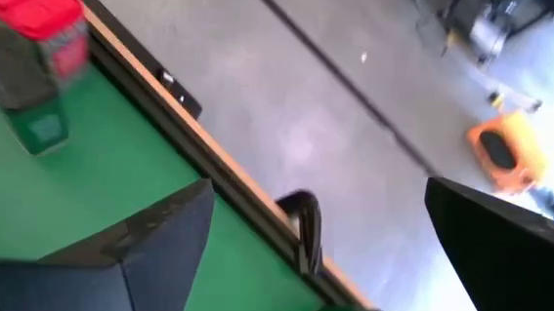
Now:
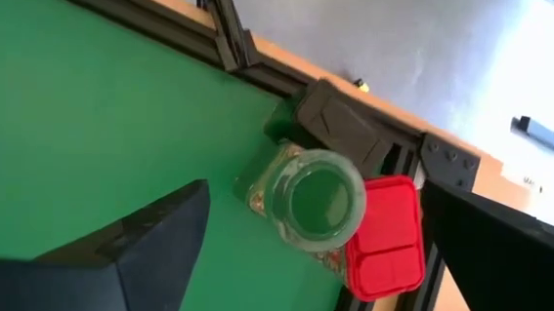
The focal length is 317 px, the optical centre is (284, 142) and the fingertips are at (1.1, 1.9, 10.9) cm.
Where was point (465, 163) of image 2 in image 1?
out of view
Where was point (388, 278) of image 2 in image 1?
out of view
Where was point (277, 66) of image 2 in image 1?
[332, 280]
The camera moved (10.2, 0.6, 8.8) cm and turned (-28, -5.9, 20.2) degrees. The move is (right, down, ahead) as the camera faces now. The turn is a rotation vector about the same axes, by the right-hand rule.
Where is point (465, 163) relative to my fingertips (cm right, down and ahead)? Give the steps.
Same point in image 1: out of view, so can't triangulate
Depth by eye ≈ 26.4 cm
Right of the camera = (x - centre x) × depth / focal length = (465 - 284) × 26.4 / 317 = 15.1 cm
Down from the camera = (y - centre y) × depth / focal length = (163 - 142) × 26.4 / 317 = 1.7 cm
From the fingertips = (right, down, depth) - fingertips = (15.1, 1.7, 26.4) - (1.1, 1.9, 10.9) = (14.0, -0.2, 15.5) cm
Between the fingers? no
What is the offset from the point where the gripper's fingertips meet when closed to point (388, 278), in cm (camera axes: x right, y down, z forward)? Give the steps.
Same point in image 1: out of view, so can't triangulate
Depth by eye ≈ 19.3 cm
Right of the camera = (x - centre x) × depth / focal length = (388 - 284) × 19.3 / 317 = 6.3 cm
Down from the camera = (y - centre y) × depth / focal length = (278 - 142) × 19.3 / 317 = 8.3 cm
From the fingertips = (right, down, depth) - fingertips = (6.3, 8.3, 19.3) - (1.1, 1.9, 10.9) = (5.2, 6.4, 8.4) cm
Between the fingers? no
